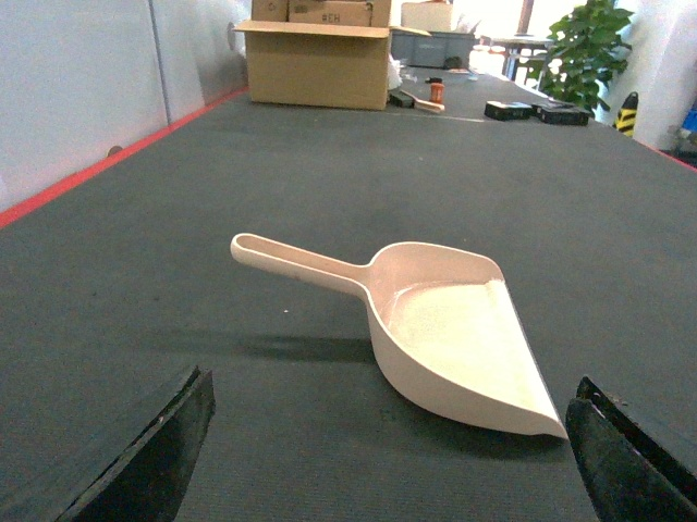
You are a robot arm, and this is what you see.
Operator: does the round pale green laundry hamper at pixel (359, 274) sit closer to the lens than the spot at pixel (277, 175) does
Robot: Not in the image
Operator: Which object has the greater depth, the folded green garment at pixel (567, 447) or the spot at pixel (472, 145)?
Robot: Not in view
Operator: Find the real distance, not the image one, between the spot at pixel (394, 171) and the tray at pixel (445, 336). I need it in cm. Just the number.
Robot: 56.1
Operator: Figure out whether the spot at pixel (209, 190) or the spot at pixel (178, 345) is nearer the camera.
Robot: spot at pixel (178, 345)
